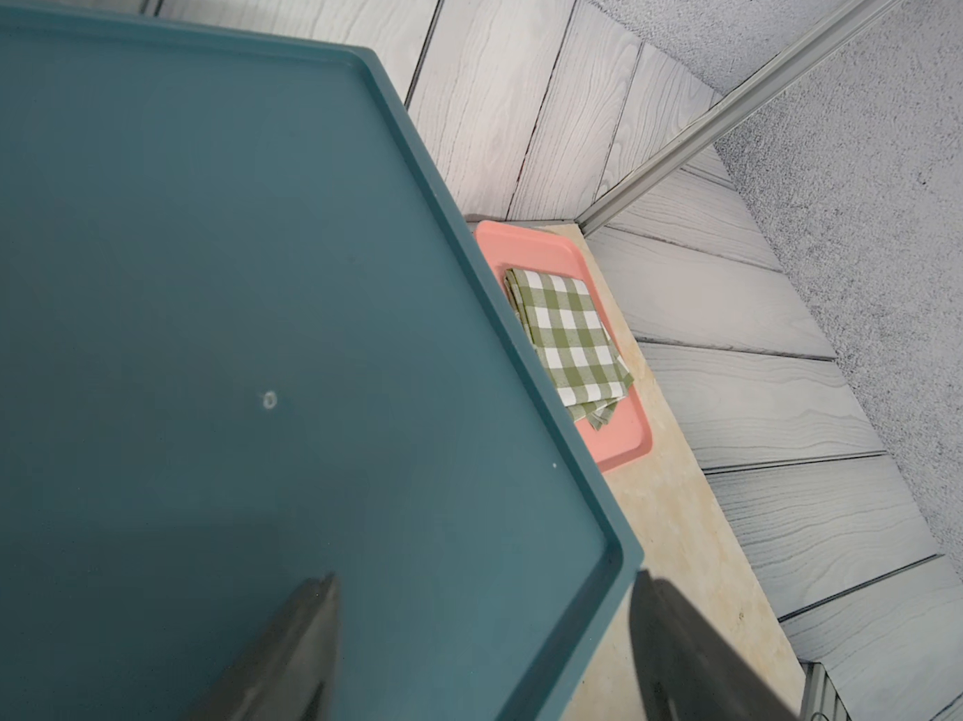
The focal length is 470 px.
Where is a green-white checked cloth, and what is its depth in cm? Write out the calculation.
Location: (551, 301)
Opposite edges: (537, 271), (611, 416)
Size in the image = √((611 − 537)² + (416 − 271)²) = 163 px
Physical size ≈ 18.7 cm
Depth = focal length × physical size ÷ size in the image = 470 × 18.7 ÷ 163 = 53.9 cm
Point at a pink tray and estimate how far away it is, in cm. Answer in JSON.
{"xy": [514, 246], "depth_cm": 58.5}
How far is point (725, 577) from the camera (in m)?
0.612
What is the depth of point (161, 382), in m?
0.112
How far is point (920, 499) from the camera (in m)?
0.597
